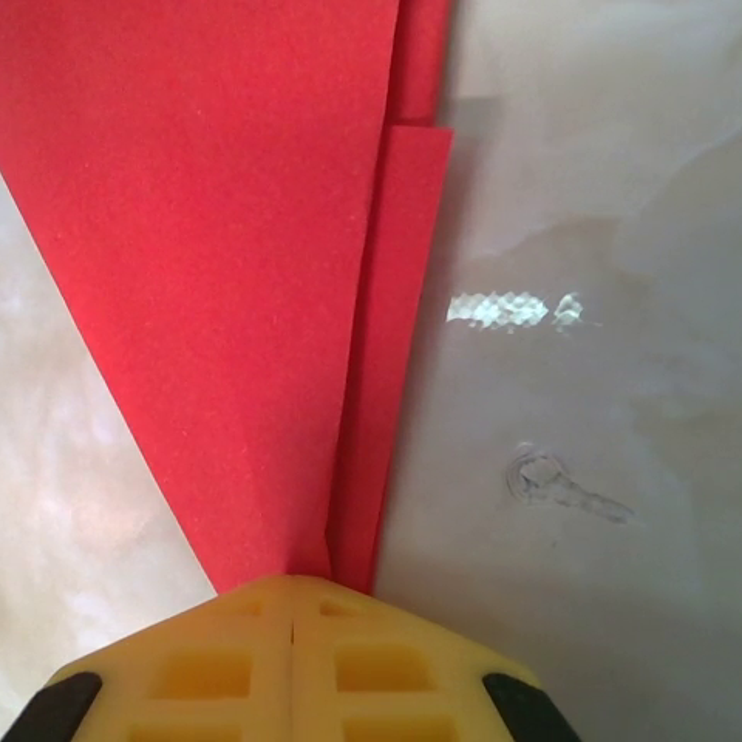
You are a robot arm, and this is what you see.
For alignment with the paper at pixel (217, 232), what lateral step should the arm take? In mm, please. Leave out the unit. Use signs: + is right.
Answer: -12
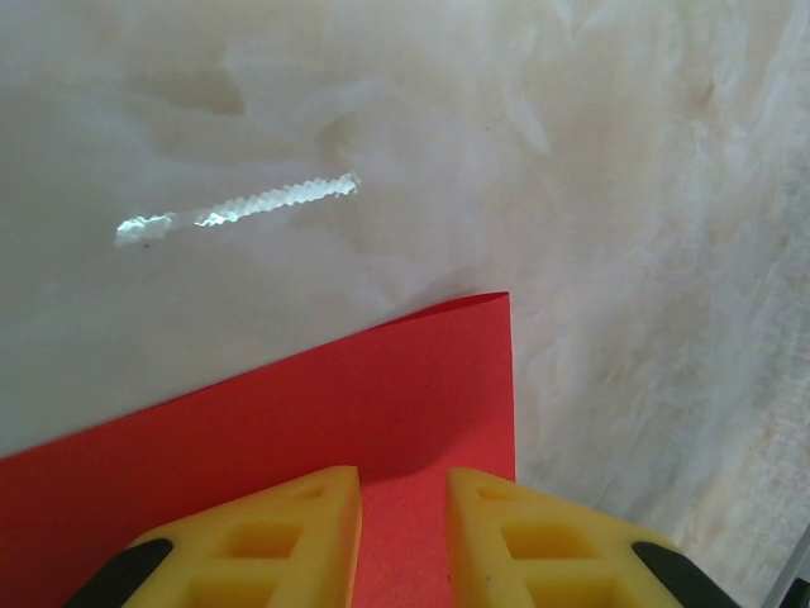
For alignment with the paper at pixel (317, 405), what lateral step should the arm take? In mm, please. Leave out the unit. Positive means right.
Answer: -14
